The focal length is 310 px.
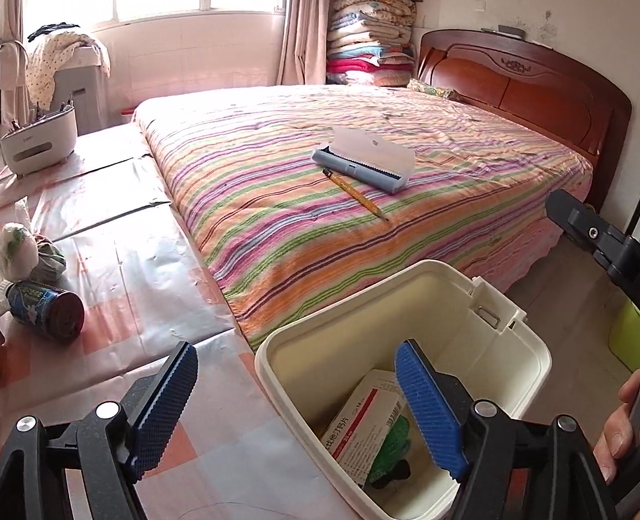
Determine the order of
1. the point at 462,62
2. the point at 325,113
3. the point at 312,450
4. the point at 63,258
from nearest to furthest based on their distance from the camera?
the point at 312,450 < the point at 63,258 < the point at 325,113 < the point at 462,62

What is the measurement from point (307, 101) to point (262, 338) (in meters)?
0.979

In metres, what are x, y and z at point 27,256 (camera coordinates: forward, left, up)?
(0.173, 0.239, 0.005)

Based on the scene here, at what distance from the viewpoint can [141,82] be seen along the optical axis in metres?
1.944

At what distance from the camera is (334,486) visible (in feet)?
0.466

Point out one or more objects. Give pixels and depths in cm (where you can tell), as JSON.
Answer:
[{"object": "checked table", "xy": [131, 279], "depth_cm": 25.8}, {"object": "dark can", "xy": [48, 310], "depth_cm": 16.6}, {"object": "cream bin", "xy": [518, 376], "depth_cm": 24.1}, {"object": "white box", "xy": [363, 422]}]

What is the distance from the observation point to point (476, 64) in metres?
1.730

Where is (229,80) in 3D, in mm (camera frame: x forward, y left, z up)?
(2375, 771, 1609)

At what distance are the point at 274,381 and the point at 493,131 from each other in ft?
4.522

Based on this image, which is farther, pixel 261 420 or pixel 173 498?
pixel 261 420

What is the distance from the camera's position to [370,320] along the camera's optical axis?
10.88 inches

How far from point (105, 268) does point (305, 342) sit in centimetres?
21.7

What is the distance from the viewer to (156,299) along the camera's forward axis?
24.2cm

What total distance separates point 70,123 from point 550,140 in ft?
7.109

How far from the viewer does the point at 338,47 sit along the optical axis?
90.85 inches

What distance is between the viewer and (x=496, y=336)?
26.7cm

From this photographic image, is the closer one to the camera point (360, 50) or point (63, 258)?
point (63, 258)

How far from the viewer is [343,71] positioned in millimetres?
2354
